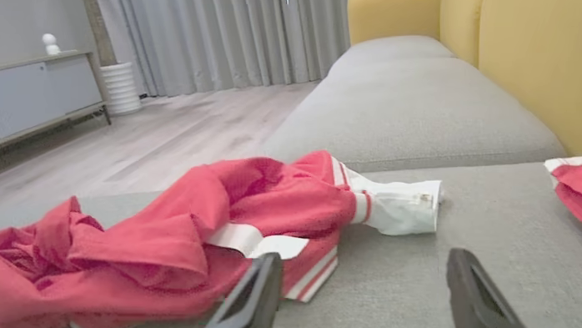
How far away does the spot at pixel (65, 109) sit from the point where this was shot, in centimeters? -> Around 281.0 centimeters.
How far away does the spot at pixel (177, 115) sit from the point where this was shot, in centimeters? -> Around 317.2 centimeters.
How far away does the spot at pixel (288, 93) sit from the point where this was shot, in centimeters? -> Around 336.8 centimeters.
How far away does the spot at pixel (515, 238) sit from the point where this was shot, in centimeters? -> Around 28.6 centimeters.
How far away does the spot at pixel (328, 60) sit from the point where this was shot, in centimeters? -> Around 374.9 centimeters.
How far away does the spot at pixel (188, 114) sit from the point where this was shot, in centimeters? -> Around 311.9 centimeters.
